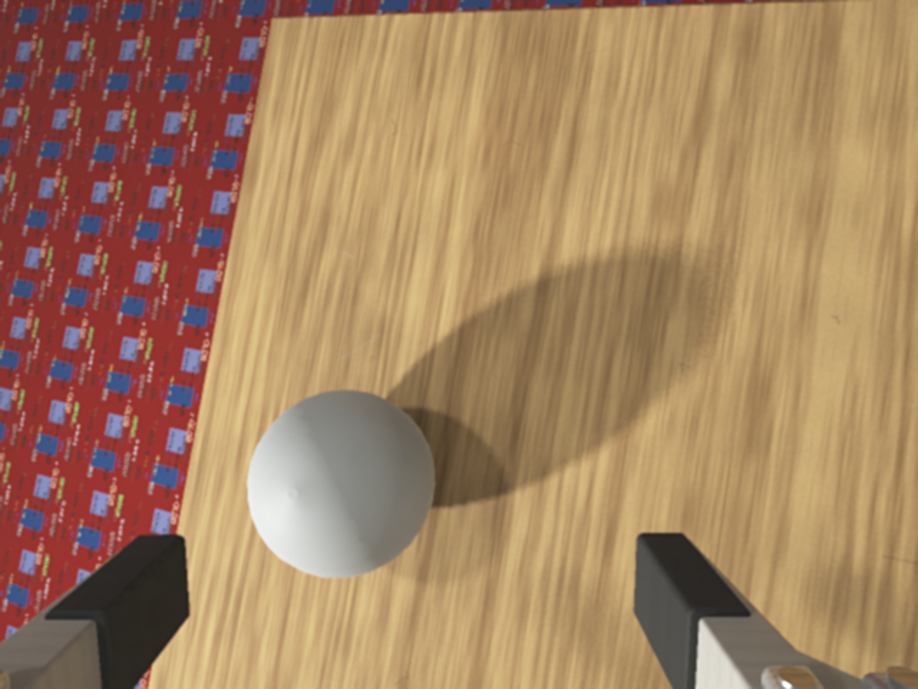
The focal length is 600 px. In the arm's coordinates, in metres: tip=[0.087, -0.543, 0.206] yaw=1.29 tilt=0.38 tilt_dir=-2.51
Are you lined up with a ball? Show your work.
Ball: pixel (340, 484)
Spot straight below the gripper: (514, 499)
Gap right in the image: about -0.042 m
Gap up in the image: about 0.013 m
Image right, in the arm's axes = (cos(yaw), sin(yaw)) = (cos(1.29), sin(1.29)) = (0.277, 0.961)
Image up, in the arm's axes = (-sin(yaw), cos(yaw)) = (-0.961, 0.277)
Move = gap right * image right + gap up * image up = -0.042 * (0.277, 0.961) + 0.013 * (-0.961, 0.277) = (-0.024, -0.037) m
Goal = tip + move = (0.087, -0.543) + (-0.024, -0.037) = (0.063, -0.580) m
Length of the move = sqrt((-0.024)^2 + (-0.037)^2) = 0.044 m
Lined up (within 0.02 m)? 0.044 >= 0.02, so no
